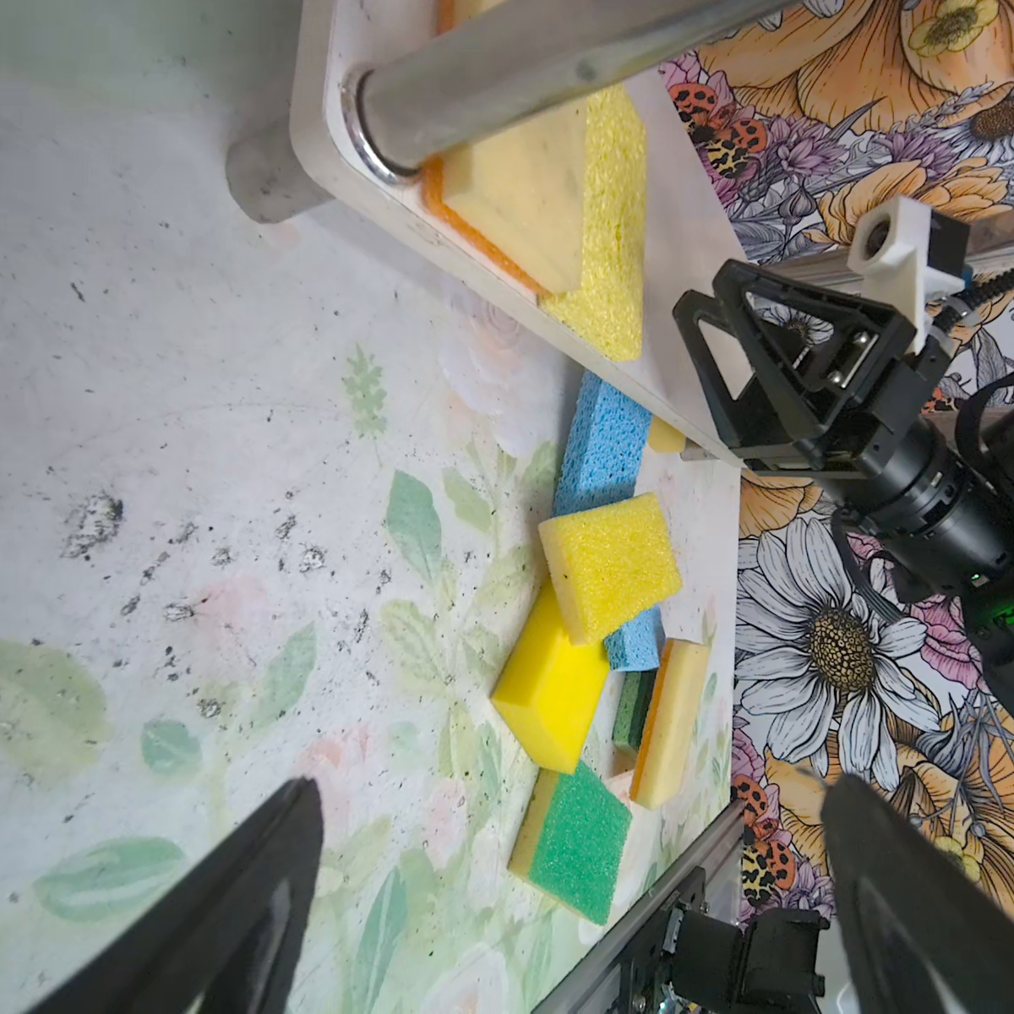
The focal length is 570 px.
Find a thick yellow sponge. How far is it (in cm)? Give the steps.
Position in the image: (610, 558)
Edge pixels: (595, 507), (627, 620)
Size in pixels = sqrt((627 - 595)^2 + (620 - 507)^2) = 117 px
Physical size ≈ 6.7 cm
Distance from the camera = focal length * physical size / size in pixels = 570 * 6.7 / 117 = 32.6 cm
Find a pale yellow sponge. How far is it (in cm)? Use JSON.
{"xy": [599, 311], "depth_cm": 25.8}
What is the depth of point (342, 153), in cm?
15.7
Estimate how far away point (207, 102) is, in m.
0.187
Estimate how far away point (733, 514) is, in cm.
77.6
